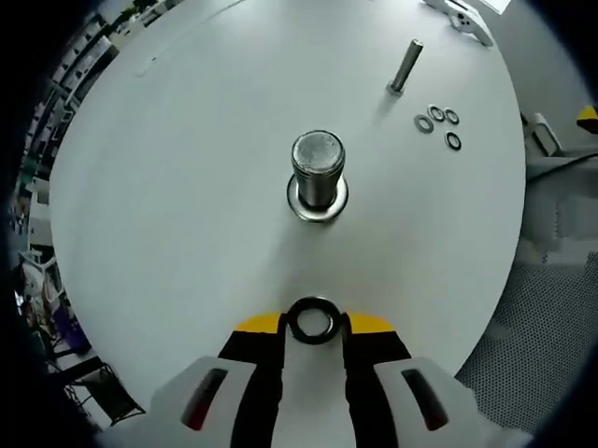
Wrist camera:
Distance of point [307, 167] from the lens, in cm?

The depth is 6.4 cm.

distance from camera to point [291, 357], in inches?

That's 4.7 in.

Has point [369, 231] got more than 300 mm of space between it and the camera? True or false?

False.

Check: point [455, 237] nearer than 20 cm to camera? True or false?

True.

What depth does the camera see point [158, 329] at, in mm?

The depth is 123 mm.

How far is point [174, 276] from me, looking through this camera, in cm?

12.7 cm.

